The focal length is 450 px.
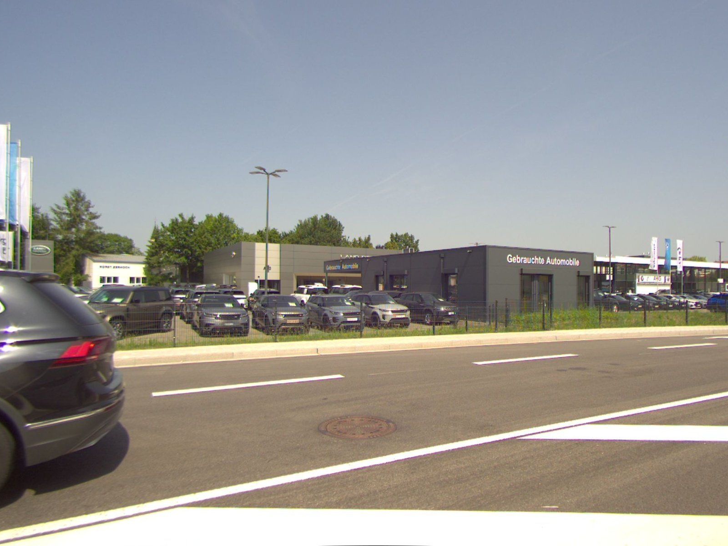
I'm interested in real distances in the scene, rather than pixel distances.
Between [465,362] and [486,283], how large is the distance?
16838 mm

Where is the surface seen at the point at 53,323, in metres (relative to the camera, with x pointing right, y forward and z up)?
(-2.26, 3.33, -0.35)

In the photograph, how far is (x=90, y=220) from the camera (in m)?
79.9

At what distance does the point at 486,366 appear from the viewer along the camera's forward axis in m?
8.25

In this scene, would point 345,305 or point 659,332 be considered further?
point 345,305

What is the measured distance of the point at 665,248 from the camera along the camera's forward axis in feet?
174

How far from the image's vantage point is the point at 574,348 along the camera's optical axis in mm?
10855

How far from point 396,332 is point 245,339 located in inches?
405

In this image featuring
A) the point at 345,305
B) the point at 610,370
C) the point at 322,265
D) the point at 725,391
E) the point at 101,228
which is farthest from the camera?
the point at 101,228

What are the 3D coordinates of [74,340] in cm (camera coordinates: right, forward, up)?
(-205, 325, -46)

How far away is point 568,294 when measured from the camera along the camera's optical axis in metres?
28.2

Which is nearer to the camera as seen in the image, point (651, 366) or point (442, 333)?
point (651, 366)

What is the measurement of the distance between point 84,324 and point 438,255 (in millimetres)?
25645

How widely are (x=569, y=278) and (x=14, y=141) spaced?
30404 millimetres

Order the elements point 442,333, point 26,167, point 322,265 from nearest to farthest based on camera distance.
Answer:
point 442,333, point 26,167, point 322,265

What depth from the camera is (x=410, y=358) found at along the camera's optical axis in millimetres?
9278

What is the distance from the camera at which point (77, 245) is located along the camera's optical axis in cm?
7932

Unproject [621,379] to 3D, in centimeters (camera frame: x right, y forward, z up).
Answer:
(416, 708, -164)

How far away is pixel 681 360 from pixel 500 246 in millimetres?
16800

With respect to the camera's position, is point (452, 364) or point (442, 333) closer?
point (452, 364)

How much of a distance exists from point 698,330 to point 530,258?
415 inches

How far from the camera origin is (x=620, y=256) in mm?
66448

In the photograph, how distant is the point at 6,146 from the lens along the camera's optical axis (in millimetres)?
18395
